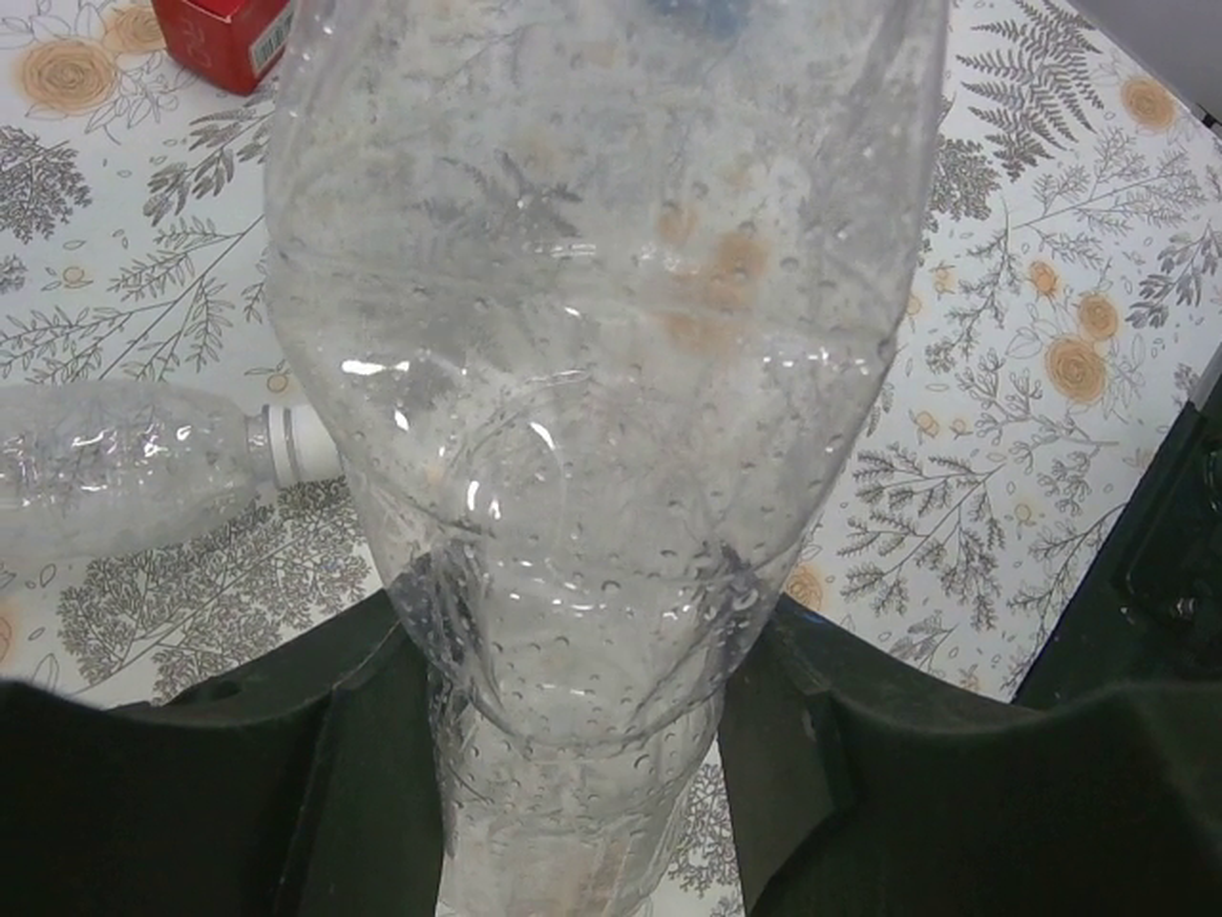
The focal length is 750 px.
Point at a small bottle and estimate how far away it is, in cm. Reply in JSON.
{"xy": [117, 467], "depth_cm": 25.5}
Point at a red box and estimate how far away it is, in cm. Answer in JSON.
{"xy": [226, 39], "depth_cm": 31.8}
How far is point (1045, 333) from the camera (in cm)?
41.7
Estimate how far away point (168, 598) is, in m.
0.291
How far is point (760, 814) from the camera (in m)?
0.092
